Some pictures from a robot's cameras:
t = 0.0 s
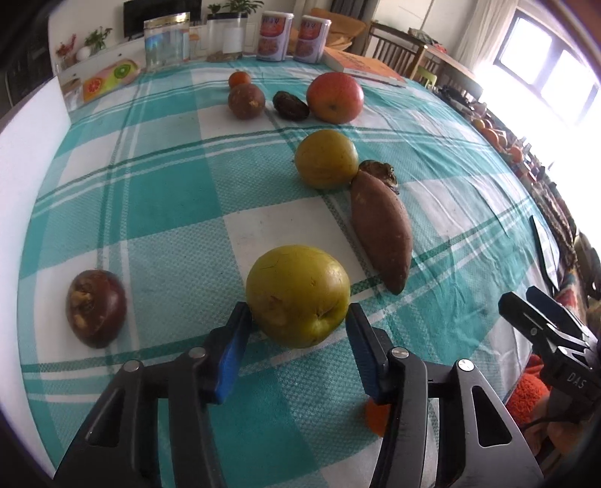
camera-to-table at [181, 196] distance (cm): 16
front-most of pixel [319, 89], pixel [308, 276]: pixel [308, 276]
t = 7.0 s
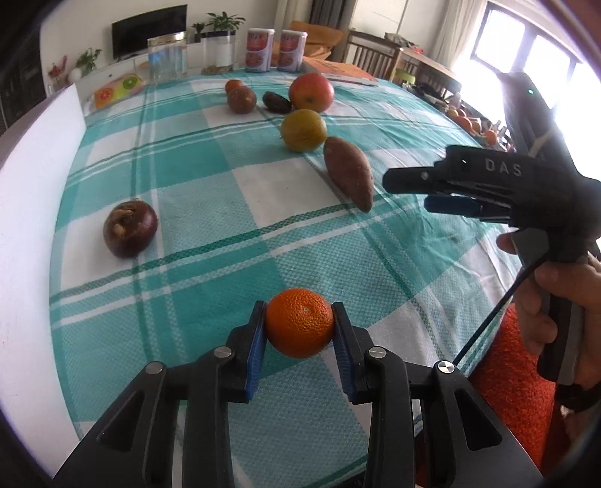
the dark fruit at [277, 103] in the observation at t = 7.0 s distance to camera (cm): 28
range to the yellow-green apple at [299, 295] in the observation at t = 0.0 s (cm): 9
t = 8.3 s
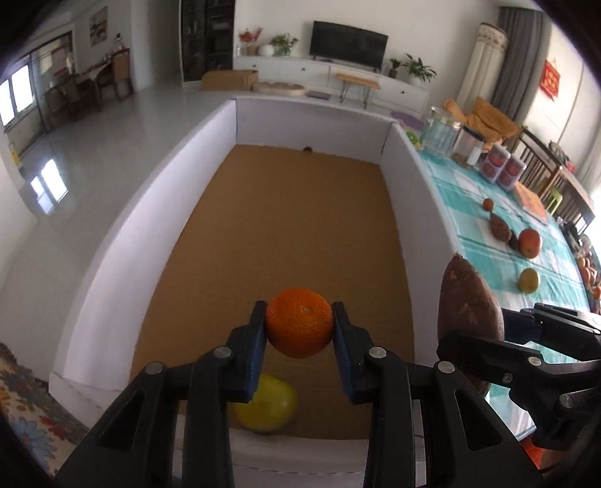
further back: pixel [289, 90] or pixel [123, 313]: pixel [289, 90]
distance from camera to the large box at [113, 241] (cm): 13
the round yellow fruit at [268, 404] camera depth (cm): 14
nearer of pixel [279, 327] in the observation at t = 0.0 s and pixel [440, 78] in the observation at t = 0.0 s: pixel [279, 327] in the observation at t = 0.0 s
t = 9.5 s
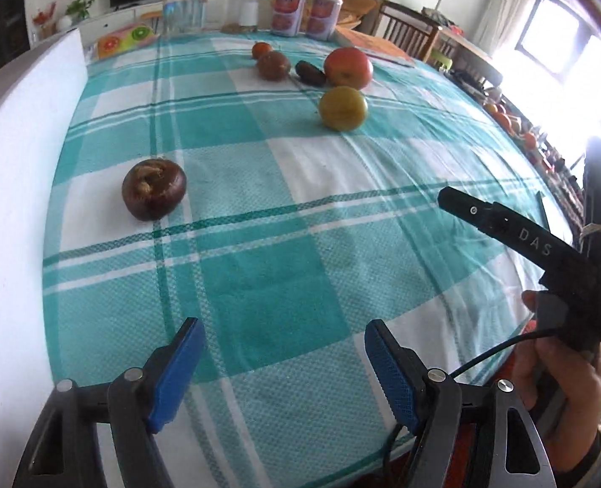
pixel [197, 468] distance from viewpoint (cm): 9
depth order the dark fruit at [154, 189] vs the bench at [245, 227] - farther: bench
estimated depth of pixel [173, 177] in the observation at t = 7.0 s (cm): 19
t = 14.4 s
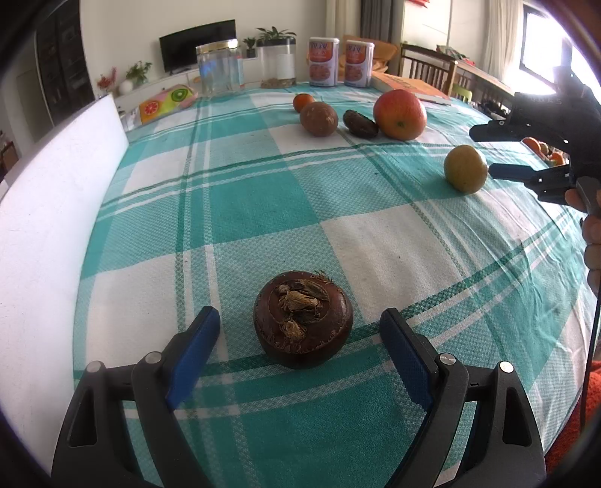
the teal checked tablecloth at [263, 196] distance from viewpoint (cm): 18
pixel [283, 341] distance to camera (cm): 9
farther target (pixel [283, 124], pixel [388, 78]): pixel [388, 78]
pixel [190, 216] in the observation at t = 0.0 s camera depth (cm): 15
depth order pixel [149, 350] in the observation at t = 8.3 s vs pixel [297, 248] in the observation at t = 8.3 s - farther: pixel [297, 248] in the observation at t = 8.3 s
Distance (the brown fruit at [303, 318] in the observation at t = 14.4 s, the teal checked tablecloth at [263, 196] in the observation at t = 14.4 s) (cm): 11
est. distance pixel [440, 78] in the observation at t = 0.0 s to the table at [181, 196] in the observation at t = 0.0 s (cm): 360
